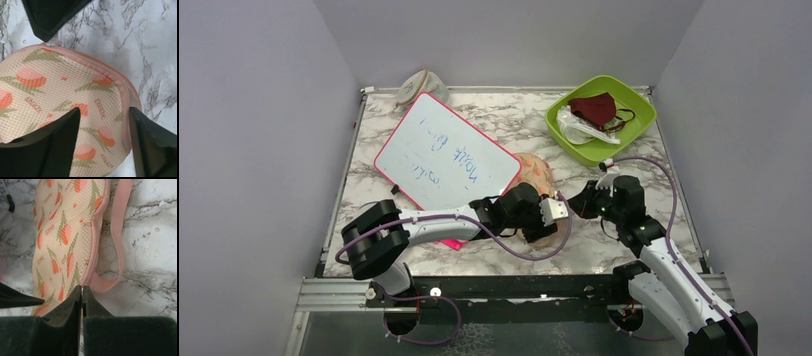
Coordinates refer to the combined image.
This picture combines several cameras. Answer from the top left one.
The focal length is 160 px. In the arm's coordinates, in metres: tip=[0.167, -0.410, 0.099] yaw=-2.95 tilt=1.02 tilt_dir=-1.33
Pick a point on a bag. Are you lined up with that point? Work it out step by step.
Bag: at (27, 95)
Going straight down, the gripper lands at: (105, 110)
Offset right in the image: about -0.080 m
Offset up in the image: about 0.014 m
Image right, in the arm's axes = (cos(yaw), sin(yaw)) = (cos(-2.95), sin(-2.95)) = (-0.982, -0.190)
Image up, in the arm's axes = (-sin(yaw), cos(yaw)) = (0.190, -0.982)
Move = offset right * image right + offset up * image up = -0.080 * (-0.982, -0.190) + 0.014 * (0.190, -0.982) = (0.081, 0.001) m
New position = tip + move = (0.167, -0.410) + (0.081, 0.001) = (0.248, -0.409) m
Length of the move = sqrt(0.081^2 + 0.001^2) = 0.081 m
Lined up (within 0.02 m)? 0.081 >= 0.02, so no
